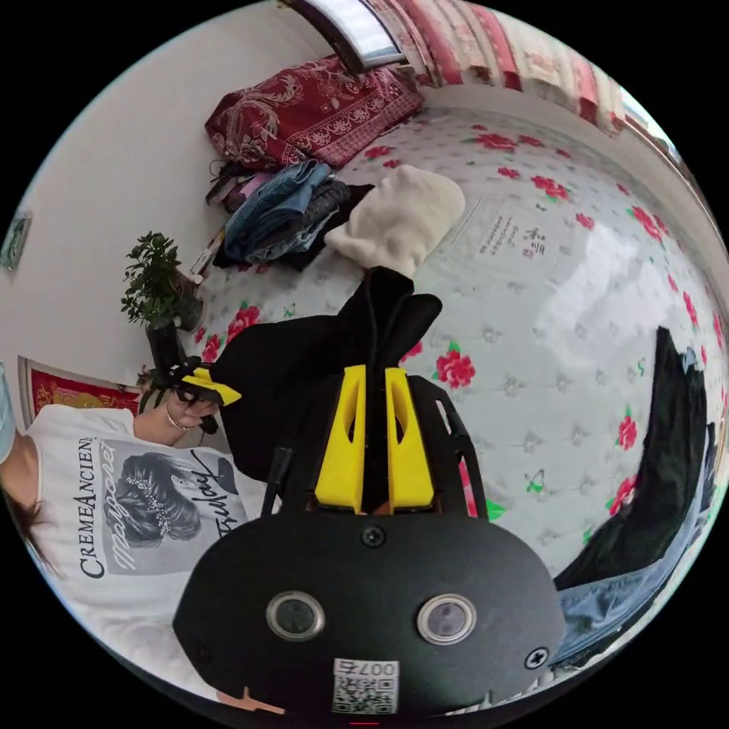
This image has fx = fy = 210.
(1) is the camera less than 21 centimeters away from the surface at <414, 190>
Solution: Nope.
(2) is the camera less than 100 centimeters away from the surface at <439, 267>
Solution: Yep.
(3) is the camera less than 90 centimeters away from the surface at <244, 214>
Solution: Yep.
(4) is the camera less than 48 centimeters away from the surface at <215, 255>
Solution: Nope.
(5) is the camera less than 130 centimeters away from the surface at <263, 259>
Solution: Yep.
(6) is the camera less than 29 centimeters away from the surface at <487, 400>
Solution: Nope.
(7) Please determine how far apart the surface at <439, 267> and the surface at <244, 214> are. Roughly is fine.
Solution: Approx. 56 centimeters.
